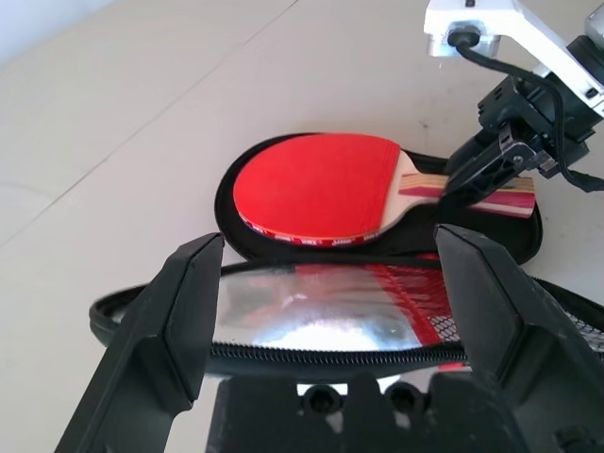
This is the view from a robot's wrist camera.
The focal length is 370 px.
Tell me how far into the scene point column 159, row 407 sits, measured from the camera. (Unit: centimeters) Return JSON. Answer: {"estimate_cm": 8}
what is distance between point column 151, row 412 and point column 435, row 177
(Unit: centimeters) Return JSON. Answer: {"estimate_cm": 28}
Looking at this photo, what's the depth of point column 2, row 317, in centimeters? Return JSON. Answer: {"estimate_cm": 31}
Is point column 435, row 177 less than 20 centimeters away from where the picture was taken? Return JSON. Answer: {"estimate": false}
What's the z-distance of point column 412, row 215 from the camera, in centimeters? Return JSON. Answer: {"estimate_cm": 31}
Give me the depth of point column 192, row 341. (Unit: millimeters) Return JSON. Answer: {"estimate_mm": 92}
